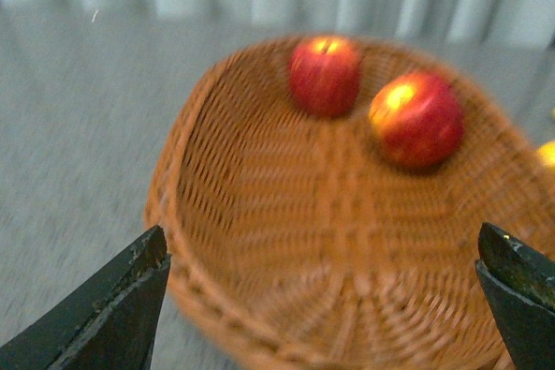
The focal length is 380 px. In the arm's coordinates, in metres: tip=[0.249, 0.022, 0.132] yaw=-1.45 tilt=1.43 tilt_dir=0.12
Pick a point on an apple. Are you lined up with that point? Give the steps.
Apple: pixel (416, 112)
Going straight down, the gripper lands at: (300, 342)
Error right in the picture ≈ 0.087 m
Error up in the picture ≈ 0.158 m
Picture right, in the arm's axes = (cos(yaw), sin(yaw)) = (cos(-1.45), sin(-1.45)) = (0.121, -0.993)
Picture up, in the arm's axes = (-sin(yaw), cos(yaw)) = (0.993, 0.121)
Move = error right × picture right + error up × picture up = 0.087 × (0.121, -0.993) + 0.158 × (0.993, 0.121) = (0.167, -0.067) m
Goal = tip + move = (0.249, 0.022) + (0.167, -0.067) = (0.416, -0.045) m
Length of the move = √(0.167² + (-0.067)²) = 0.180 m
Lined up (within 0.02 m)? 0.180 ≥ 0.02, so no
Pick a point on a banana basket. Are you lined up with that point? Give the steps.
Banana basket: pixel (320, 257)
Going straight down, the gripper lands at: (300, 342)
Error right in the picture ≈ 0.018 m
Error up in the picture ≈ 0.074 m
Picture right, in the arm's axes = (cos(yaw), sin(yaw)) = (cos(-1.45), sin(-1.45)) = (0.121, -0.993)
Picture up, in the arm's axes = (-sin(yaw), cos(yaw)) = (0.993, 0.121)
Move = error right × picture right + error up × picture up = 0.018 × (0.121, -0.993) + 0.074 × (0.993, 0.121) = (0.076, -0.009) m
Goal = tip + move = (0.249, 0.022) + (0.076, -0.009) = (0.325, 0.013) m
Length of the move = √(0.076² + (-0.009)²) = 0.077 m
Lined up (within 0.02 m)? 0.077 ≥ 0.02, so no
